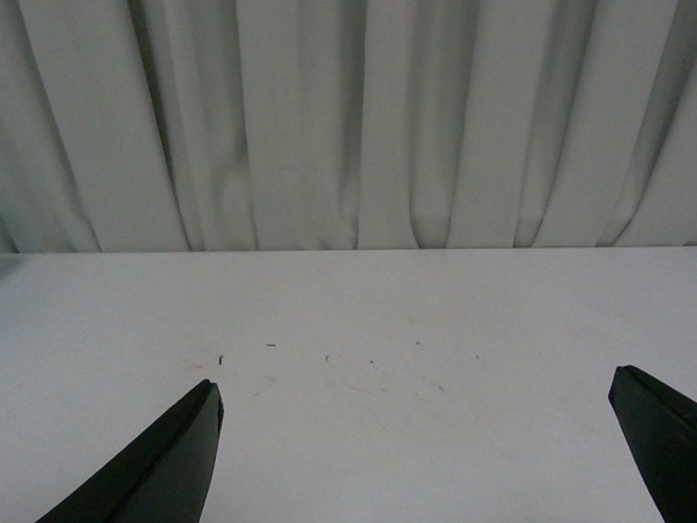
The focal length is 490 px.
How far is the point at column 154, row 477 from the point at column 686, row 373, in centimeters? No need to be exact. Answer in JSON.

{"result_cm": 55}

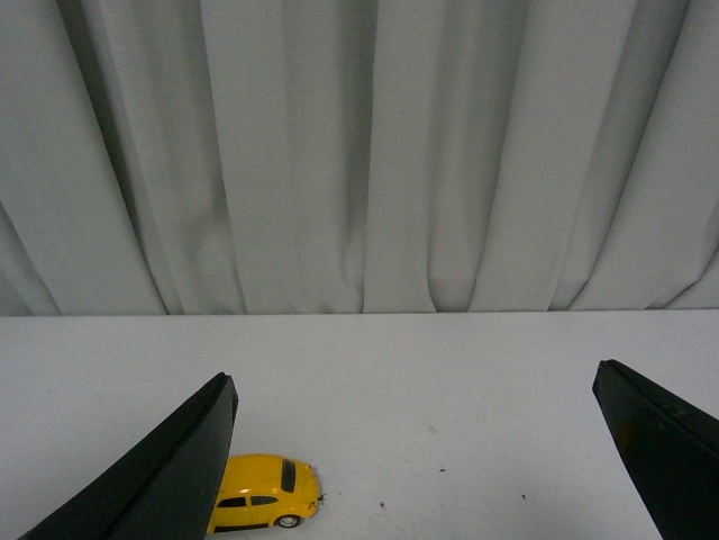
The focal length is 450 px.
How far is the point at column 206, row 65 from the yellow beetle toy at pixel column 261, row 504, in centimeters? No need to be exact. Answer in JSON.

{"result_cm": 36}

